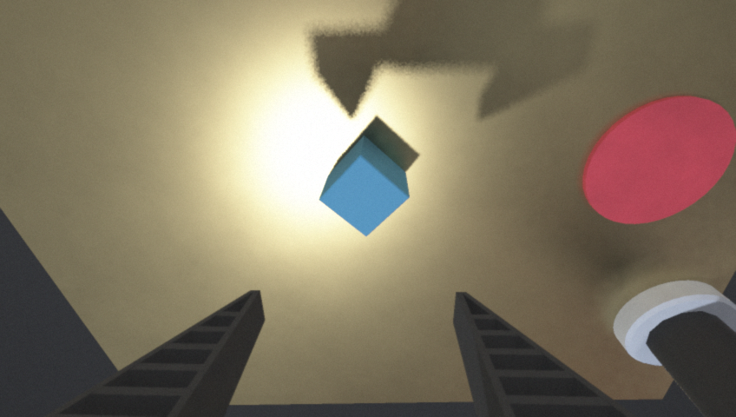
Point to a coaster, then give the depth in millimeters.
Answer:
(659, 159), 228 millimeters

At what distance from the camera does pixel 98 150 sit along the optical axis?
9.71 inches

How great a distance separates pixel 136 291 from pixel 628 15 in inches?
17.39

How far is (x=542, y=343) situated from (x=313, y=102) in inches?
12.39

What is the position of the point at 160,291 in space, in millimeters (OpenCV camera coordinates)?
(-201, 80, 315)

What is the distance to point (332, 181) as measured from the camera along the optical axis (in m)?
0.214

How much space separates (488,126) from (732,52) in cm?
14.6

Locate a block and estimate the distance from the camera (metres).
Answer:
(365, 187), 0.206 metres

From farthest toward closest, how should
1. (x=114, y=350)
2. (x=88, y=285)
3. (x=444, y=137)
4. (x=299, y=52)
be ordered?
(x=114, y=350) > (x=88, y=285) > (x=444, y=137) > (x=299, y=52)

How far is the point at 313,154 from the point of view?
0.241m

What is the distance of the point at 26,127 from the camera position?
0.240 metres

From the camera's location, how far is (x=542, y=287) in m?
0.293

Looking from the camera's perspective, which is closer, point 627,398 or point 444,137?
point 444,137

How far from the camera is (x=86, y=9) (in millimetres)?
202

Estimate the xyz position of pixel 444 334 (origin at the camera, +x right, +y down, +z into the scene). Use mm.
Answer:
(77, 127, 328)

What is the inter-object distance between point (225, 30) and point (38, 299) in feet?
5.102

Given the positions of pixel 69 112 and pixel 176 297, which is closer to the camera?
pixel 69 112

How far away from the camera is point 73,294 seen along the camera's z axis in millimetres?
321

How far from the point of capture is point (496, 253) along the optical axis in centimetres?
27.7
